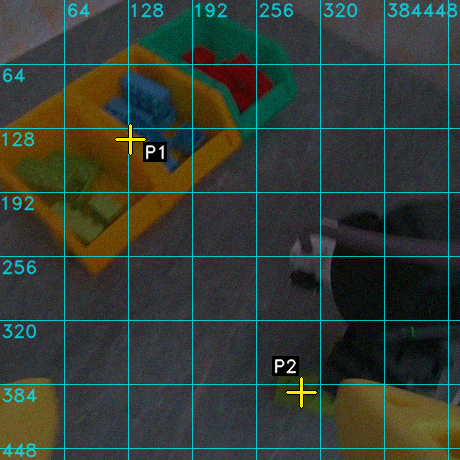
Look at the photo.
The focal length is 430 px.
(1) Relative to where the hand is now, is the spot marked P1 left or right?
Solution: left
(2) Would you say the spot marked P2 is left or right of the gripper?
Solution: right
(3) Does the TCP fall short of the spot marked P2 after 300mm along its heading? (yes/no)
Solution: No
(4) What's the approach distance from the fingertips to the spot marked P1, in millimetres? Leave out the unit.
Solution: 385
